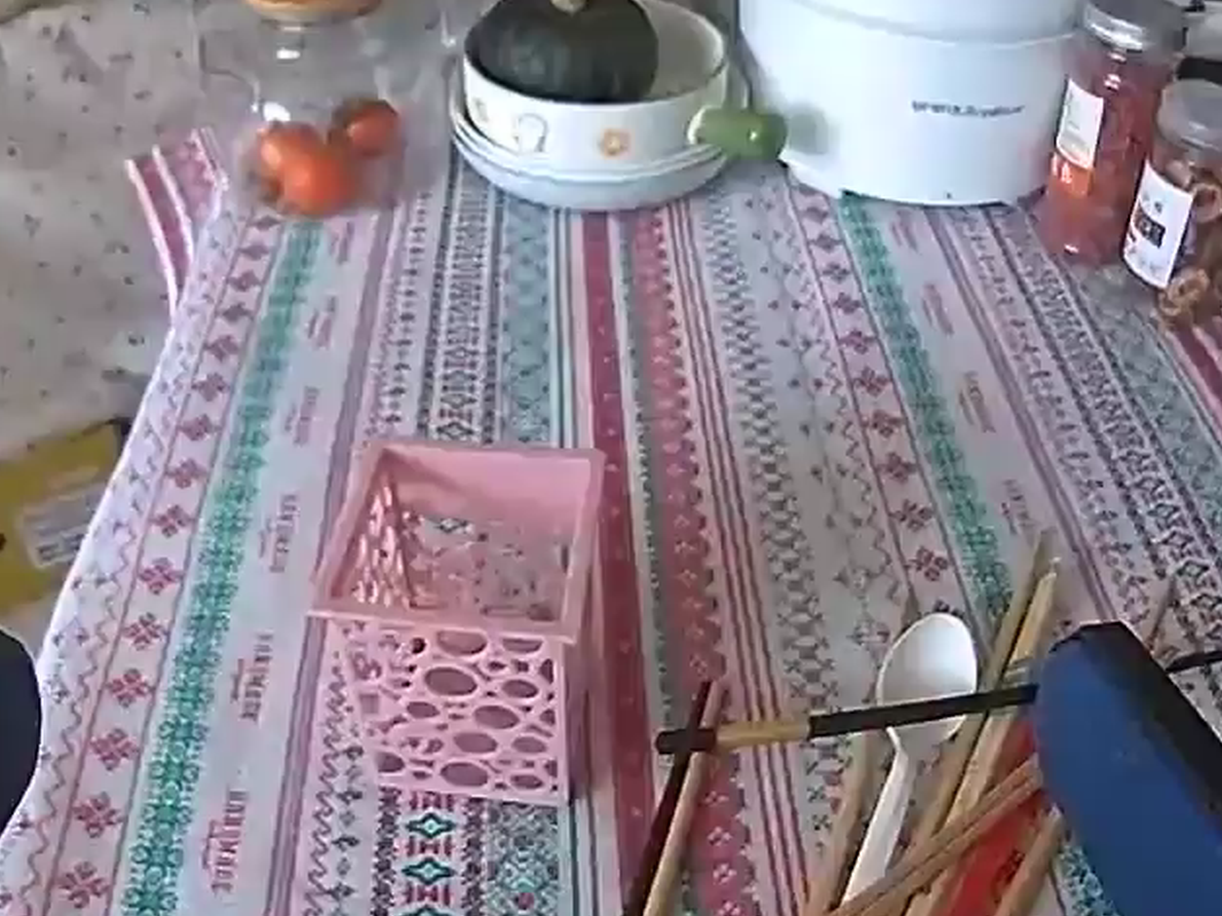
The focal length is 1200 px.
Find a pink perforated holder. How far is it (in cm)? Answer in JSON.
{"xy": [499, 677], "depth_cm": 33.7}
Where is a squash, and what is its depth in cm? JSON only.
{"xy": [575, 34], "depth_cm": 64.0}
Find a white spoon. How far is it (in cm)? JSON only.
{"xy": [932, 659], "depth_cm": 40.7}
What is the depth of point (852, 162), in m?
0.66
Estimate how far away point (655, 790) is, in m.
0.38
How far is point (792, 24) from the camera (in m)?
0.64
